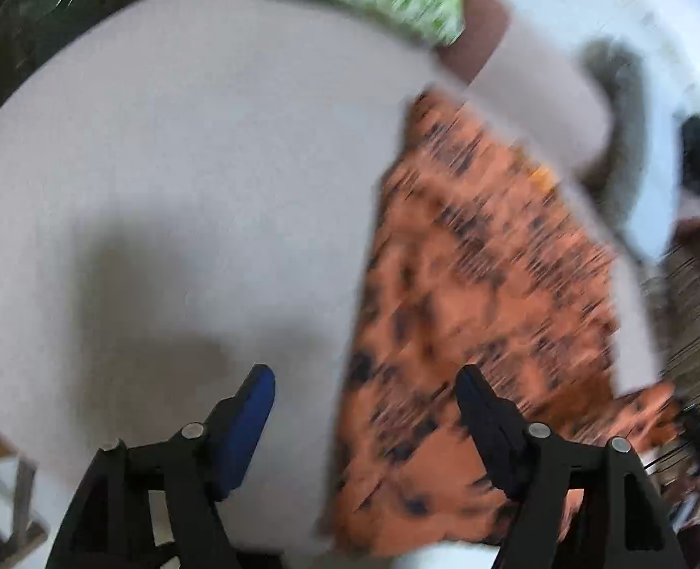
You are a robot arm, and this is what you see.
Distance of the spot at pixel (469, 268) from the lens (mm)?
272 mm
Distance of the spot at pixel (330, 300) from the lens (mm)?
213 mm
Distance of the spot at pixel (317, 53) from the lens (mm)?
325 mm
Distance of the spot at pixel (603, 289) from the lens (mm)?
422 mm
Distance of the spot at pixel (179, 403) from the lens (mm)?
151 mm
